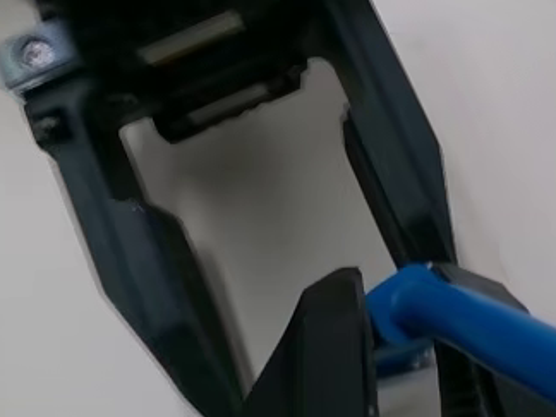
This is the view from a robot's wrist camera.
So which is further, the spot at (409, 165) or the spot at (520, 268)? The spot at (520, 268).
So which is further, the spot at (489, 323) or the spot at (431, 155)? The spot at (431, 155).
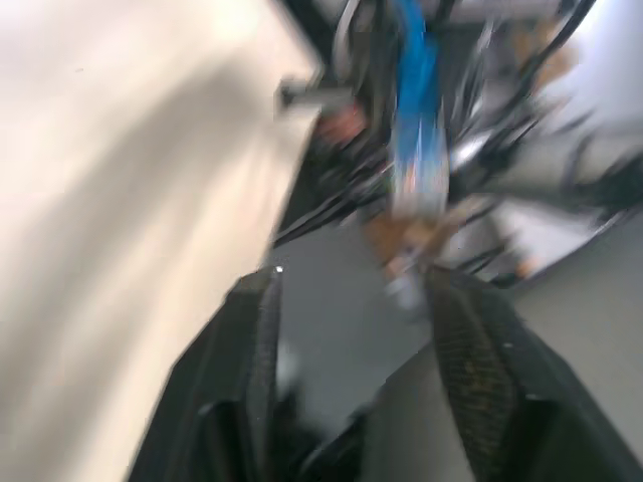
So which is further, the spot at (113, 293) or the spot at (470, 459)? The spot at (113, 293).
So which is further, the spot at (574, 295) or the spot at (587, 133)? The spot at (587, 133).
